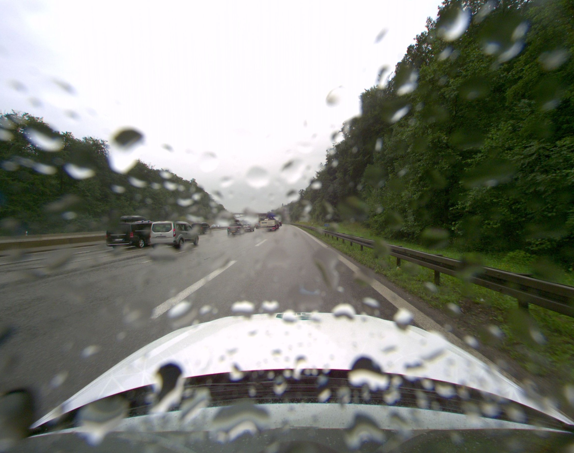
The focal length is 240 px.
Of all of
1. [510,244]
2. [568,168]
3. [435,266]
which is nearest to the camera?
[435,266]

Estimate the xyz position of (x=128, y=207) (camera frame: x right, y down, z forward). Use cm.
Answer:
(-5147, -628, 8099)

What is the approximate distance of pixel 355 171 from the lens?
159 ft

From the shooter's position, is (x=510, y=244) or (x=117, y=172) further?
(x=117, y=172)

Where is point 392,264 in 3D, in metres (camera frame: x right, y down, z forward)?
(3.18, 1.14, 7.37)

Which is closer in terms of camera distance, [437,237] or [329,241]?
[437,237]

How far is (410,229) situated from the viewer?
50.7 ft

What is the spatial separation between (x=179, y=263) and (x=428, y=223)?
1397 cm

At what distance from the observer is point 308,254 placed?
1127cm

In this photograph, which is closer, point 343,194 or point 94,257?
point 94,257

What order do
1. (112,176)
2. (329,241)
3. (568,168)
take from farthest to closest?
1. (112,176)
2. (329,241)
3. (568,168)

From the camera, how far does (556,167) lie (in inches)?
287

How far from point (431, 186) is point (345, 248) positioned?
5855 mm

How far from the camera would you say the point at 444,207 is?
15.3 meters

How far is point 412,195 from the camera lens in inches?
580

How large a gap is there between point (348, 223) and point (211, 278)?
47484mm

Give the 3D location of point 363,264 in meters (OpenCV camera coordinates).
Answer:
(2.61, 1.27, 8.33)

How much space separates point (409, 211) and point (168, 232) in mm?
16459

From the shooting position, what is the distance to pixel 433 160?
12766 millimetres

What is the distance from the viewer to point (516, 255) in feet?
26.7

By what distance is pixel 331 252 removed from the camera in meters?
11.7

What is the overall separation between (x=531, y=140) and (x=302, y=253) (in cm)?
961

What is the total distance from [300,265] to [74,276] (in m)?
6.99
